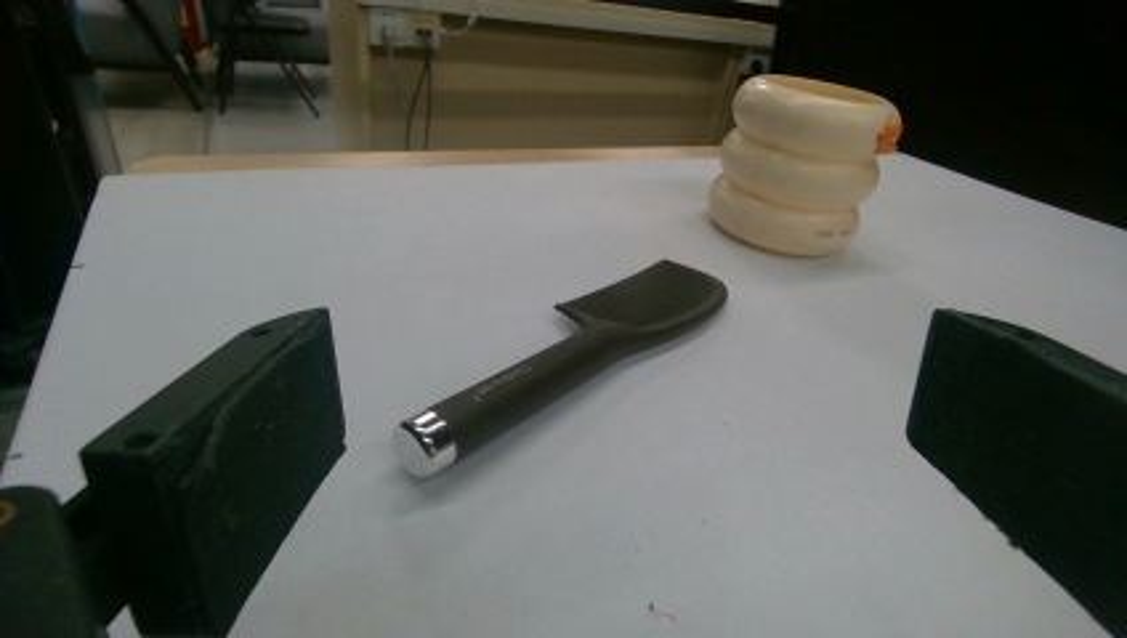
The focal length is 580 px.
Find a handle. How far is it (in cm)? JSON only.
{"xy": [471, 418], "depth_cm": 18.3}
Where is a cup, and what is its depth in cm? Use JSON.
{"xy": [812, 134], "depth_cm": 33.8}
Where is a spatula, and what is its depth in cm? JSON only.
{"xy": [631, 315], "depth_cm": 27.4}
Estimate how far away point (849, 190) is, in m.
0.353
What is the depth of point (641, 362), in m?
0.255
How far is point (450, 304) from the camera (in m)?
0.274
